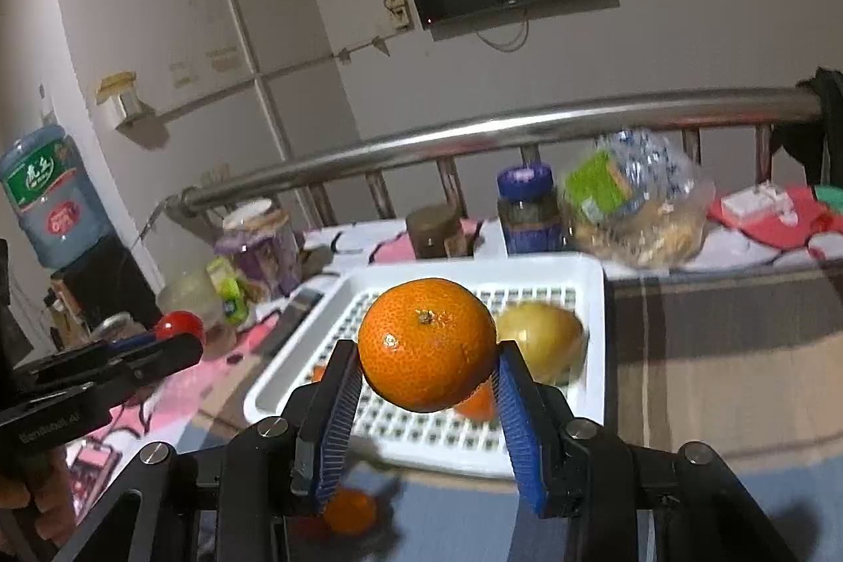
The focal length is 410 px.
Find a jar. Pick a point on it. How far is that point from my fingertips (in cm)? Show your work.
Where the fingertips would meet: pixel (425, 358), depth: about 12.9 cm
Jar: pixel (529, 214), depth: about 42.7 cm
Ahead = object depth - fingertip depth = 42.7 - 12.9 = 29.8 cm
Right of the fingertips: about 11.5 cm
Down from the fingertips: about -7.0 cm
Straight-line distance = sqrt(ahead^2 + right^2 + down^2) = sqrt(29.8^2 + 11.5^2 + (-7.0)^2) = 32.7 cm
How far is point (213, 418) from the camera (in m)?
0.37
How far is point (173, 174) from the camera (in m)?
1.02
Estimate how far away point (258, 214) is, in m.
0.66
